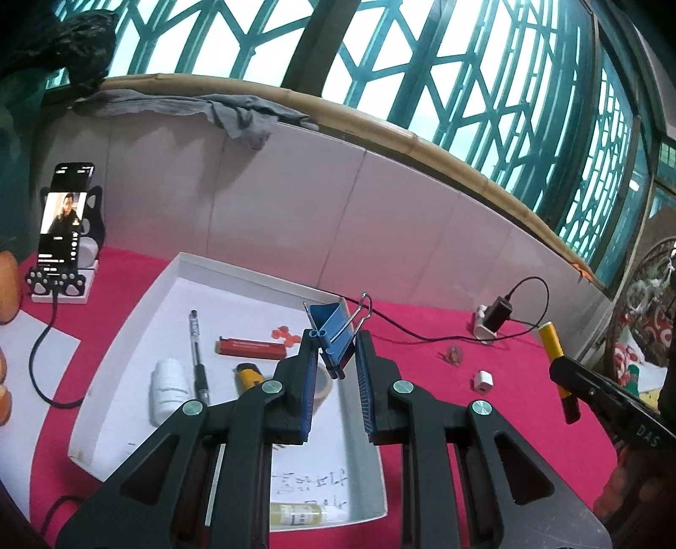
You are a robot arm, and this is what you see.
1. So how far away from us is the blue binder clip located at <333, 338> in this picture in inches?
4.2 in
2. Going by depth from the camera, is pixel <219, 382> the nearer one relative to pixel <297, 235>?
Yes
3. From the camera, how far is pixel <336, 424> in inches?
9.5 in
